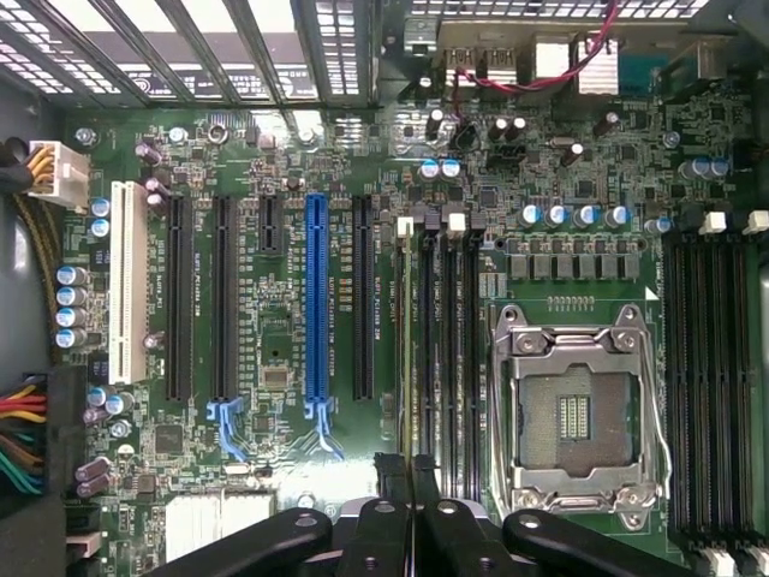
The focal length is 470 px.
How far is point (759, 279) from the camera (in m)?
0.226
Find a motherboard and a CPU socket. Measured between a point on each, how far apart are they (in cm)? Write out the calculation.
Motherboard: at (469, 277), depth ≈ 21.9 cm
CPU socket: at (578, 444), depth ≈ 21.8 cm
Difference across the image ≈ 9.3 cm
Depth difference = 21.9 - 21.8 = 0.1 cm
Total distance = √(difference across the image² + depth difference²) = √(9.3² + 0.1²) = 9.3 cm
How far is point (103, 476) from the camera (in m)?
0.211
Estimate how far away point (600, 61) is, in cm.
19.7
